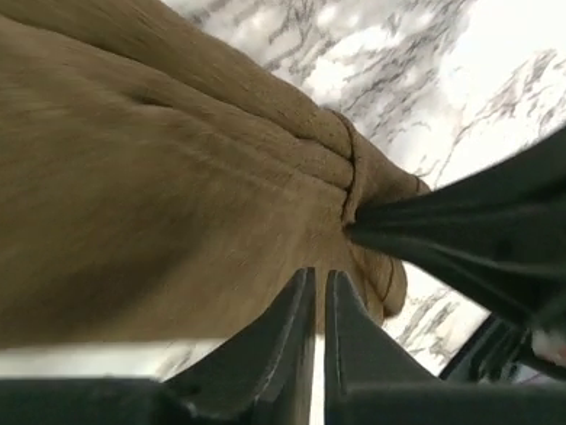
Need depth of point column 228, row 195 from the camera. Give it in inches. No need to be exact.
Somewhere near 7 in.
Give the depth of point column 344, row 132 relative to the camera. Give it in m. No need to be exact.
0.21 m.
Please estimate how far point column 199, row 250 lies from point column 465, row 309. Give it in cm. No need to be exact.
That's roughly 29 cm.
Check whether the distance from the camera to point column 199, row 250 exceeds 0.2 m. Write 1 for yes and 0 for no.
0
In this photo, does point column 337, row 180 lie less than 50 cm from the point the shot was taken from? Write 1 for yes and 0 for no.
1
